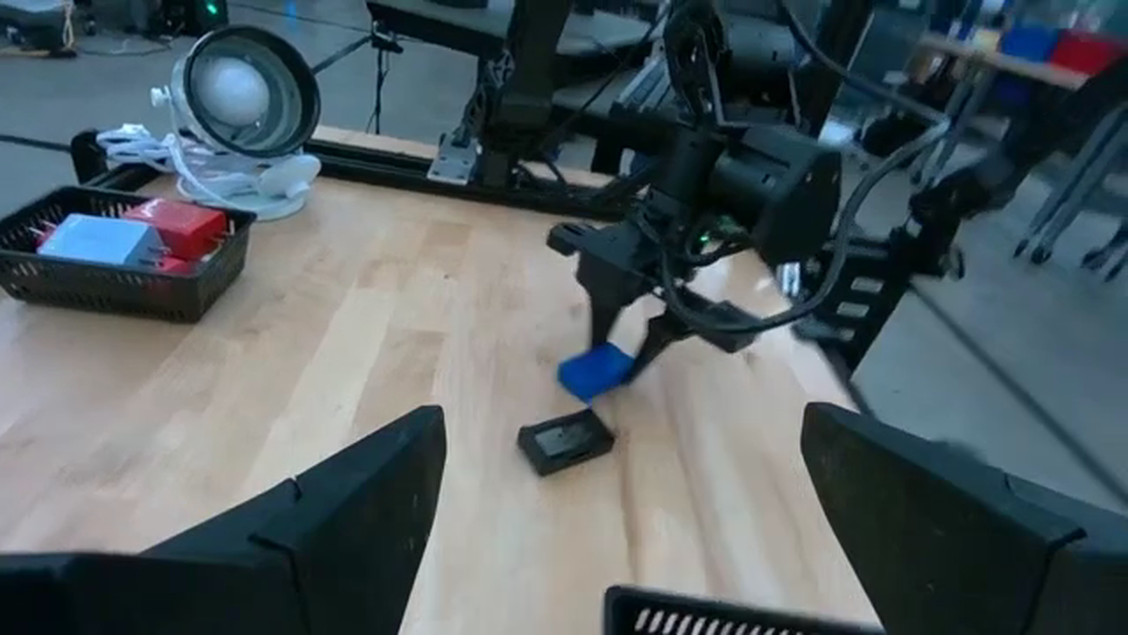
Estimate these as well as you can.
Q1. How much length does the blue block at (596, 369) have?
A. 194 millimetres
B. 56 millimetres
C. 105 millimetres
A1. B.

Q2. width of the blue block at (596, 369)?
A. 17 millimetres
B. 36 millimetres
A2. B.

